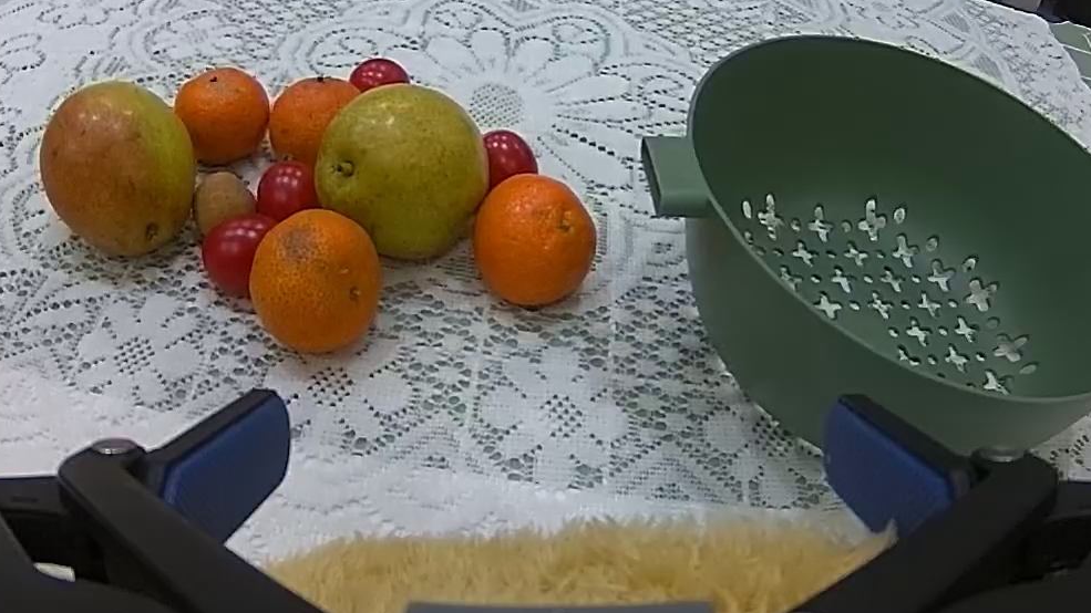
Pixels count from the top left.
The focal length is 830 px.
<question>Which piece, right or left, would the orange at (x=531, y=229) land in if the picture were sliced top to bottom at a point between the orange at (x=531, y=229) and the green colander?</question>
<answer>left</answer>
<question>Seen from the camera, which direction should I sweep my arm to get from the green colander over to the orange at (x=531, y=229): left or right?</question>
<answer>left</answer>
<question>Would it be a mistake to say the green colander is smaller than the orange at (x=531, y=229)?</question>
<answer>yes</answer>
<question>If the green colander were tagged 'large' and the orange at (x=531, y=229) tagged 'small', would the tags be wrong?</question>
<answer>no</answer>
